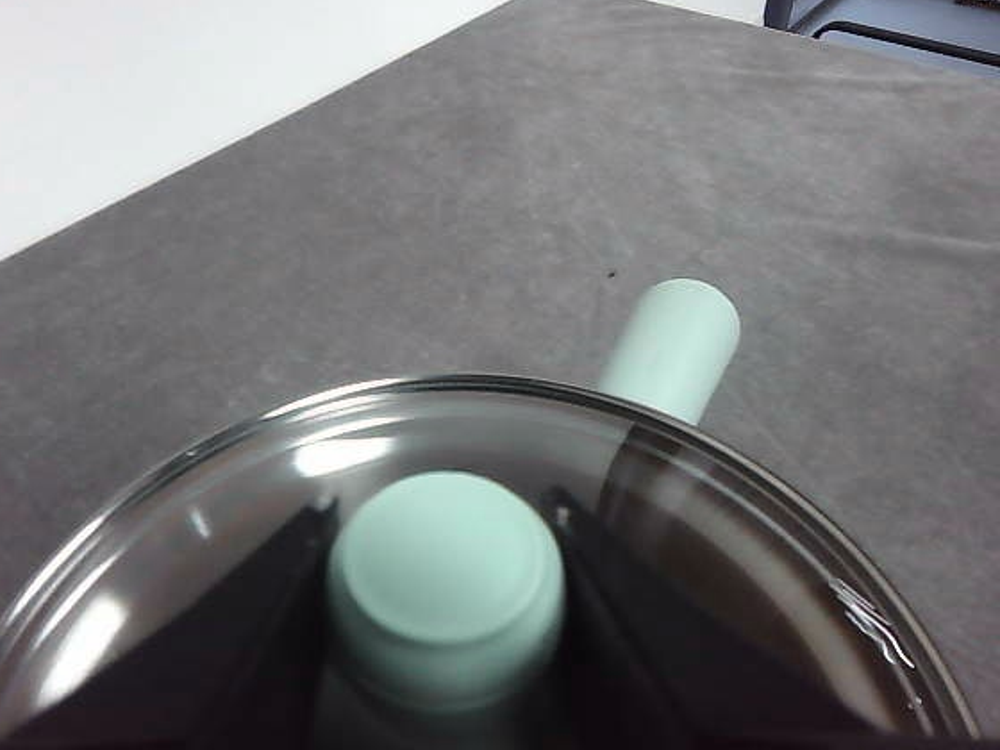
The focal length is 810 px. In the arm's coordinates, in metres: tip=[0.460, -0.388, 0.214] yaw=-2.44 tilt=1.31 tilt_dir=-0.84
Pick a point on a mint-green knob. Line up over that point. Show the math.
Mint-green knob: at (445, 581)
Where the gripper would land: (448, 517)
Error right in the picture ≈ 0.001 m
Error up in the picture ≈ -0.023 m
Picture right, in the arm's axes = (cos(yaw), sin(yaw)) = (cos(-2.44), sin(-2.44)) = (-0.764, -0.645)
Picture up, in the arm's axes = (-sin(yaw), cos(yaw)) = (0.645, -0.764)
Move = error right · picture right + error up · picture up = 0.001 · (-0.764, -0.645) + (-0.023) · (0.645, -0.764) = (-0.016, 0.017) m
Goal = tip + move = (0.460, -0.388) + (-0.016, 0.017) = (0.444, -0.371) m
Distance to move = √((-0.016)² + 0.017²) = 0.023 m
Lined up before moving (within 0.02 m)? 0.023 ≥ 0.02, so no
